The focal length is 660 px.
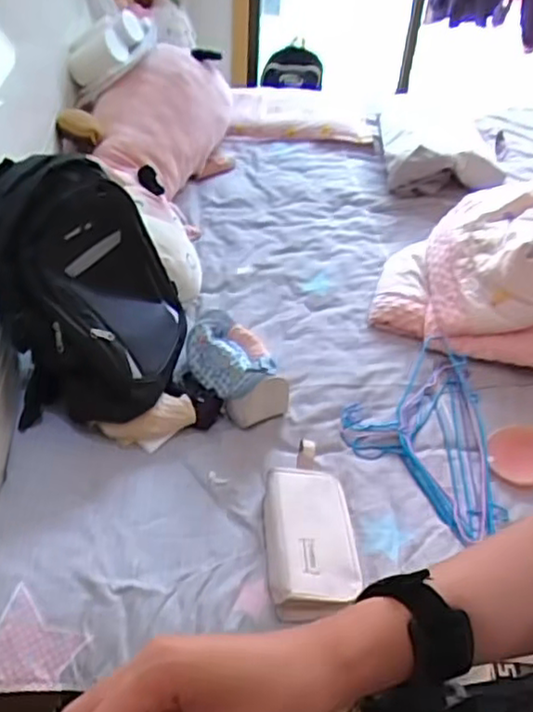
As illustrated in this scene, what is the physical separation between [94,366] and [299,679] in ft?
2.391

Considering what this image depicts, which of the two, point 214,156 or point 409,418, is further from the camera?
point 214,156

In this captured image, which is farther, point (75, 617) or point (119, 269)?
point (119, 269)

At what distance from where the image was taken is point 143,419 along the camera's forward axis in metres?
1.032

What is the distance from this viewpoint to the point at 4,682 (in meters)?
0.748

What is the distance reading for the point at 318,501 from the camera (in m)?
0.982

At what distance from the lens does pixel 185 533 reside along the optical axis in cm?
95.0

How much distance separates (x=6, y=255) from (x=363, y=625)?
76.0cm

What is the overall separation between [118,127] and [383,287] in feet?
2.126

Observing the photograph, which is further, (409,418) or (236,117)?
(236,117)

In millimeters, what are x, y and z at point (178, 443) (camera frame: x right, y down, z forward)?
(-143, 143, 1068)

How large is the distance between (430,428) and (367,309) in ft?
1.010

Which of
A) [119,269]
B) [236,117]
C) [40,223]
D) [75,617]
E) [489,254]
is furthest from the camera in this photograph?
[236,117]

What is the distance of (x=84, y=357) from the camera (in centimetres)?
93.5

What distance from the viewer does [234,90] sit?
5.688 feet

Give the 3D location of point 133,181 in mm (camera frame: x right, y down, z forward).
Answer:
(-270, -351, 1320)

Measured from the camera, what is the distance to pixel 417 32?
256.4cm

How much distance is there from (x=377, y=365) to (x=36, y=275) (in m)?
0.624

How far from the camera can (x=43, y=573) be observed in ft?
2.727

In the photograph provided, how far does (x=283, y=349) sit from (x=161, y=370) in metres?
0.289

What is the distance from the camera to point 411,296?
1.298m

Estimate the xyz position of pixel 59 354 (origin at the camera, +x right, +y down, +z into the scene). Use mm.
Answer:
(-296, -2, 929)

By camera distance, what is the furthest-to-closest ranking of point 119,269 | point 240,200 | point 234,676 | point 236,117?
point 236,117 > point 240,200 > point 119,269 > point 234,676
